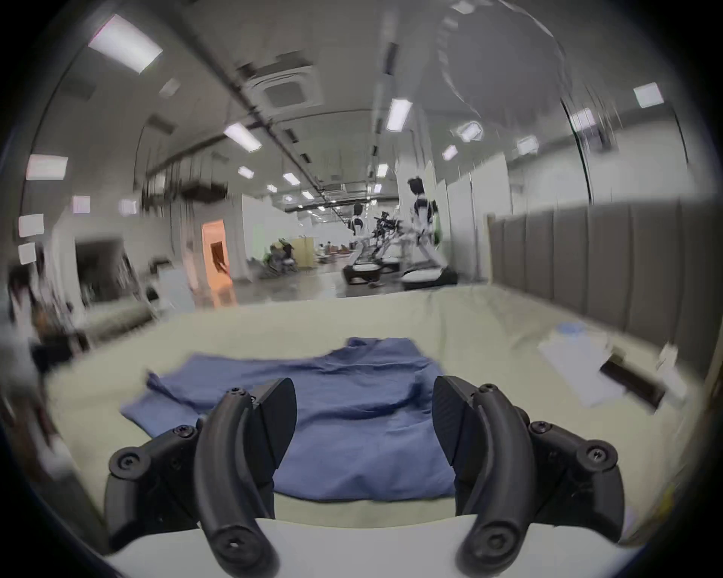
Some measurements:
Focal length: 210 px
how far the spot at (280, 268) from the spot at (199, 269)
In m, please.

~3.5m

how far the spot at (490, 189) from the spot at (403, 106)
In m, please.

~2.5m

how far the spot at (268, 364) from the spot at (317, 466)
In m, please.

~0.3m

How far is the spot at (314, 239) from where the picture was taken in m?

~8.3m

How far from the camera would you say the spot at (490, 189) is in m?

~2.4m

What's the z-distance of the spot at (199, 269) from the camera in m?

~6.7m

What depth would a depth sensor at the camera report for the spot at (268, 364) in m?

~0.5m

